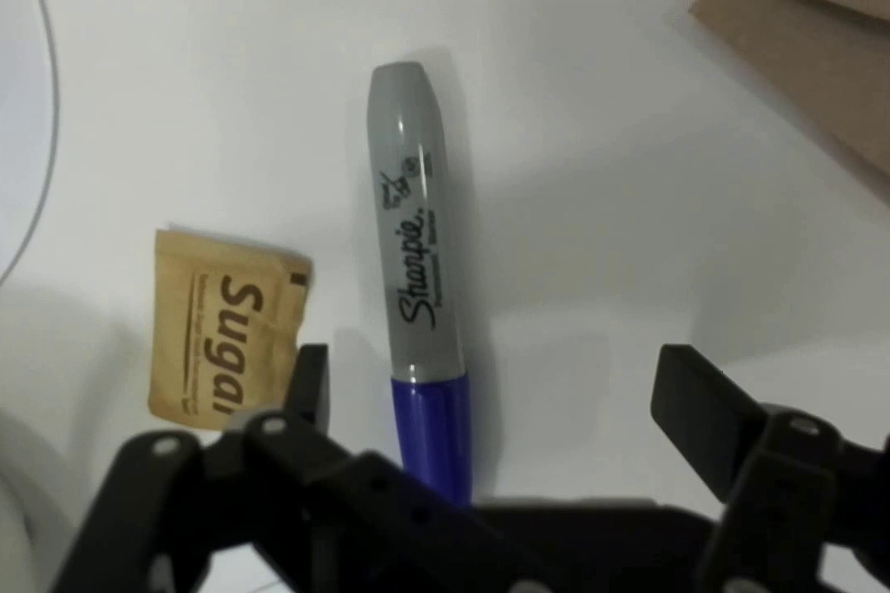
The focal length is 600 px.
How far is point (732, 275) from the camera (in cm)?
16.3
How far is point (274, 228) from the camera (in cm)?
17.5
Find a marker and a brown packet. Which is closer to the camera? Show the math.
Marker: at (406, 134), depth ≈ 15.1 cm
Brown packet: at (230, 287), depth ≈ 17.6 cm
Comparison: 15.1 < 17.6
Closer: marker
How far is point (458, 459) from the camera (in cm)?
16.3
